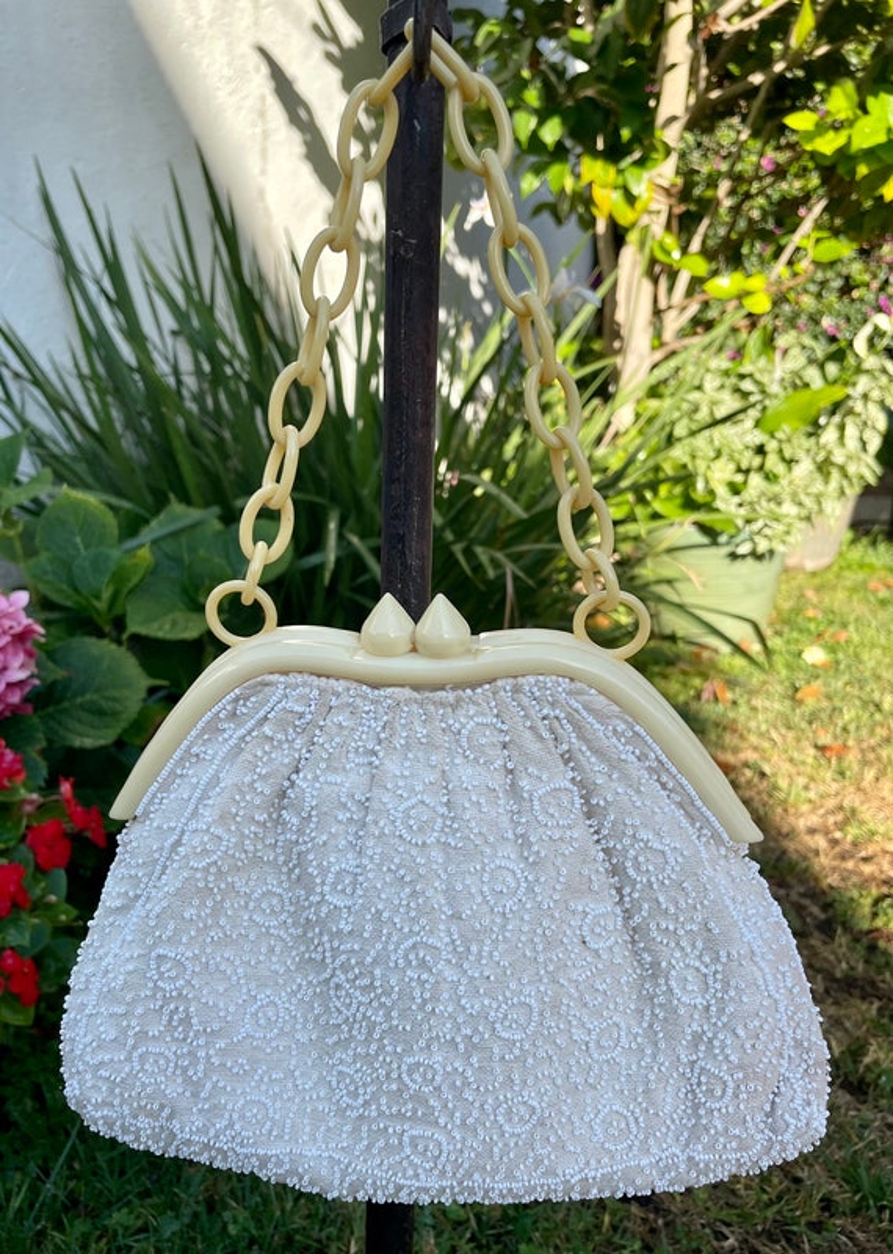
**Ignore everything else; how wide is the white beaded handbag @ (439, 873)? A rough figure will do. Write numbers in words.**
Twenty-two centimetres

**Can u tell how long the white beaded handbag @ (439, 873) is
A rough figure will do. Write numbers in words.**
Thirty-six centimetres

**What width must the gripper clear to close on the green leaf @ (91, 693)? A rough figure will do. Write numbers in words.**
Six centimetres

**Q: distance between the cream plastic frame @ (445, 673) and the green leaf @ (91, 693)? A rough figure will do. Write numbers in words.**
Forty-one centimetres

